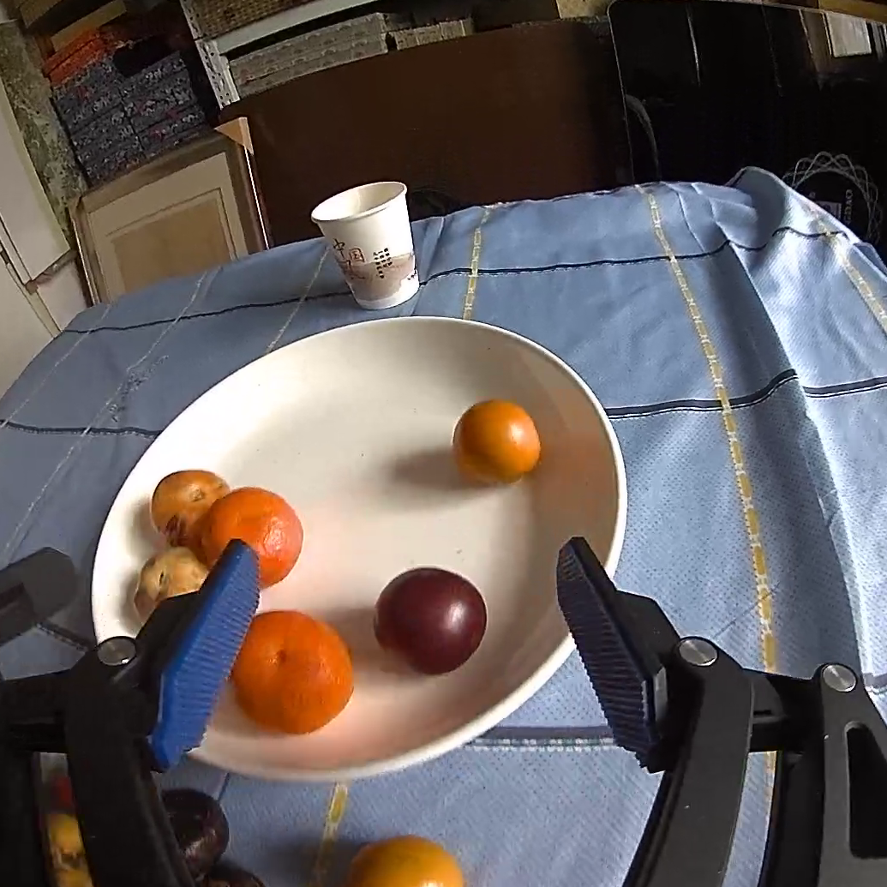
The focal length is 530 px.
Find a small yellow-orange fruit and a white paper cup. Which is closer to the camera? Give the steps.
Small yellow-orange fruit: pixel (494, 440), depth ≈ 22.3 cm
White paper cup: pixel (372, 243), depth ≈ 36.5 cm
Compare the depths: 22.3 < 36.5
Closer: small yellow-orange fruit
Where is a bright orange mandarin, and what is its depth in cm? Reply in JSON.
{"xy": [290, 670], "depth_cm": 15.6}
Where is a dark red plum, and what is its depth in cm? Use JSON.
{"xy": [430, 621], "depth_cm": 16.6}
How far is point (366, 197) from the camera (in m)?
0.40
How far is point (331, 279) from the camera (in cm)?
46.5
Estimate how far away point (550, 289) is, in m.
0.37
